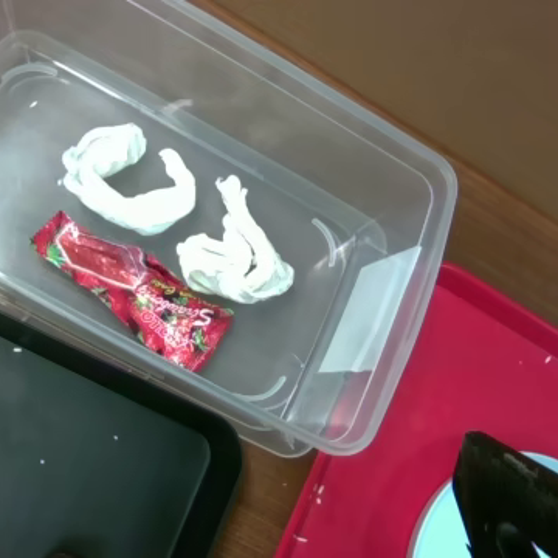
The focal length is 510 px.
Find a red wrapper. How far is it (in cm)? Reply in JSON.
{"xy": [174, 320], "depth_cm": 32.2}
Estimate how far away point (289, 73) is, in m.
0.292
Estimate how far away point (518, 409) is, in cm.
37.8
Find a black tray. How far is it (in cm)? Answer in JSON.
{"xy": [112, 459], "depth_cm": 30.6}
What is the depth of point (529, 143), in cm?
38.9
